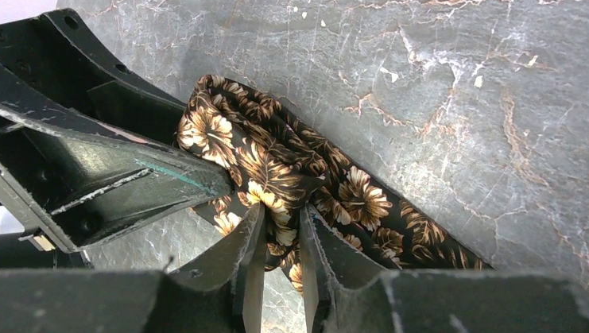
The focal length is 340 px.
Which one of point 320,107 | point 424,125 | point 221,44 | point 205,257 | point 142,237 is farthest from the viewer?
point 142,237

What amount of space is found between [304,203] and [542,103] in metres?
0.086

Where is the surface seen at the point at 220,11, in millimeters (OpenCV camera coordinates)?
(-46, -96, 213)

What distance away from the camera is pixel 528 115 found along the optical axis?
111 millimetres

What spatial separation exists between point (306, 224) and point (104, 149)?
0.092 m

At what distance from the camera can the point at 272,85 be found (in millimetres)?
183

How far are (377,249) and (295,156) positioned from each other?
49 mm

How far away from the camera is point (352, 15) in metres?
0.153

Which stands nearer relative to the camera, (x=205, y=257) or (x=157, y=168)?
(x=205, y=257)

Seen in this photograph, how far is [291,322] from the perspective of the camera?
171 millimetres

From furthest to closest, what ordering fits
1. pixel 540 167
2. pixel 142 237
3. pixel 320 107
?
1. pixel 142 237
2. pixel 320 107
3. pixel 540 167

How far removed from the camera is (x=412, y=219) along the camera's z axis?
5.12 inches

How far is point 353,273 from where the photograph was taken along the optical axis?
74mm

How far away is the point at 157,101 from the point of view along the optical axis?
176 millimetres

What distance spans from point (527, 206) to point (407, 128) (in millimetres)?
48

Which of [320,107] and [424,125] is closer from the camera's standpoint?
[424,125]

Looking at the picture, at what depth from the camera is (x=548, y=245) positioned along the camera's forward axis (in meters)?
0.107

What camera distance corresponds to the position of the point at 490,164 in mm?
118

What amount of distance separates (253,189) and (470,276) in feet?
0.362

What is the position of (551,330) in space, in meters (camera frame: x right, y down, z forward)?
(0.023, 0.015, 0.031)

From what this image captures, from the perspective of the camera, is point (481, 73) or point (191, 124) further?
point (191, 124)

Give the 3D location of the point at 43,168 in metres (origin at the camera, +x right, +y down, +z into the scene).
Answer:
(-0.111, 0.001, 0.147)

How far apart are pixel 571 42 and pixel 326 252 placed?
0.097m
